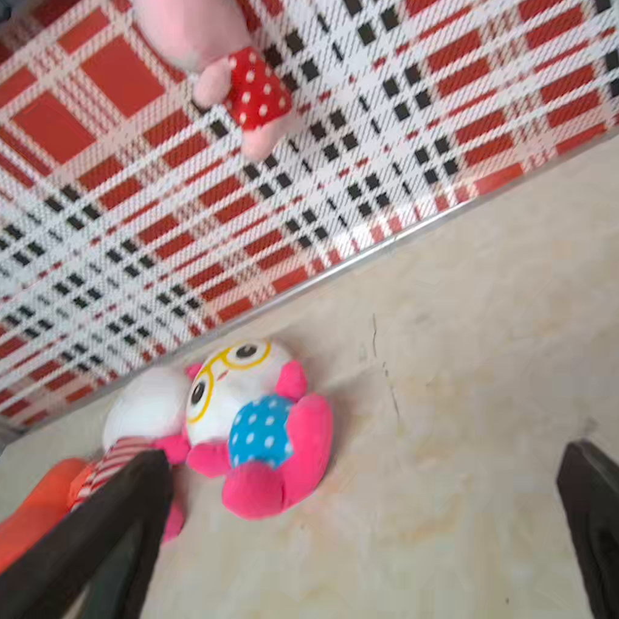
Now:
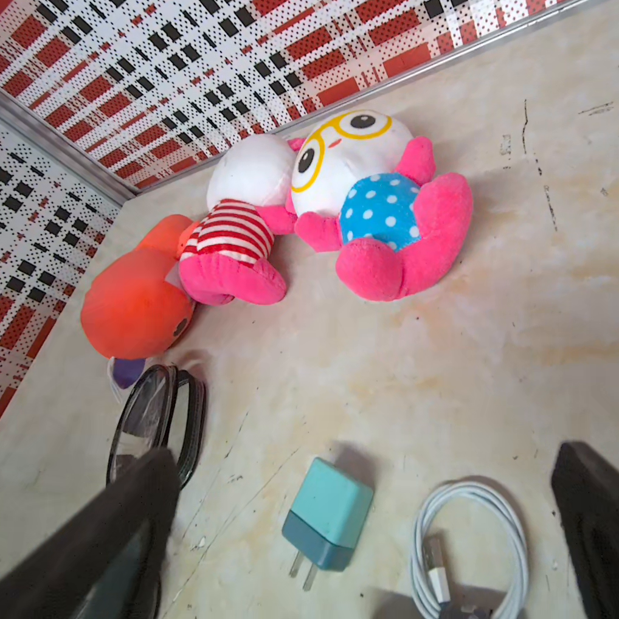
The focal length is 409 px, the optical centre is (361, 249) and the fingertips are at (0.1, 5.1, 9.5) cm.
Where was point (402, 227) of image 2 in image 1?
[279, 445]
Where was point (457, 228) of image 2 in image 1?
[322, 440]
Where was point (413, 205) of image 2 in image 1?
[286, 424]
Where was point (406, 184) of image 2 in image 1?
[282, 404]
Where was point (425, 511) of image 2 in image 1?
out of view
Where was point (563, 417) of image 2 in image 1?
[416, 596]
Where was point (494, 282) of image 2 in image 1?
[360, 478]
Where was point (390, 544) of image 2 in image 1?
out of view
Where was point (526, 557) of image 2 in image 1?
out of view
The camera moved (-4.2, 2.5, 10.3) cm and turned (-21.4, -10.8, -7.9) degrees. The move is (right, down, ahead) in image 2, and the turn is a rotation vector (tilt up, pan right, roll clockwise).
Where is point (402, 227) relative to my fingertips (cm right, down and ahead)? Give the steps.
In image 1: (279, 445)
Lens distortion: small
With the camera's turn undone = (279, 445) rotated by (21.4, 10.8, 7.9) degrees = (348, 271)
Disparity in x = 348 - 402 = -54 px
Pixels from centre = 348 - 361 = -13 px
Depth = (focal length · move right - pixels from centre · move ahead) / disparity = (409 · (-4.2) - (-13) · 10.3) / (-54) = (-1717.8 - (-133.9)) / (-54) = -1583.9 / (-54) = 29.3 cm
Right of the camera ≈ 3.0 cm
Down from the camera ≈ -1.4 cm
From the fingertips = (right, down, depth) - fingertips = (3.0, -1.4, 29.3) - (0.1, 5.1, 9.5) = (2.9, -6.5, 19.8) cm
Between the fingers? no
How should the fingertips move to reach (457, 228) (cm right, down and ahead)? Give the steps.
In image 1: (322, 440)
Lens distortion: small
With the camera's turn undone = (322, 440) rotated by (21.4, 10.8, 7.9) degrees = (387, 273)
Disparity in x = 387 - 457 = -70 px
Pixels from centre = 387 - 361 = 26 px
Depth = (focal length · move right - pixels from centre · move ahead) / disparity = (409 · (-4.2) - 26 · 10.3) / (-70) = (-1717.8 - 267.8) / (-70) = -1985.6 / (-70) = 28.4 cm
Right of the camera ≈ 6.7 cm
Down from the camera ≈ -1.3 cm
From the fingertips = (right, down, depth) - fingertips = (6.7, -1.3, 28.4) - (0.1, 5.1, 9.5) = (6.6, -6.4, 18.9) cm
Between the fingers? no
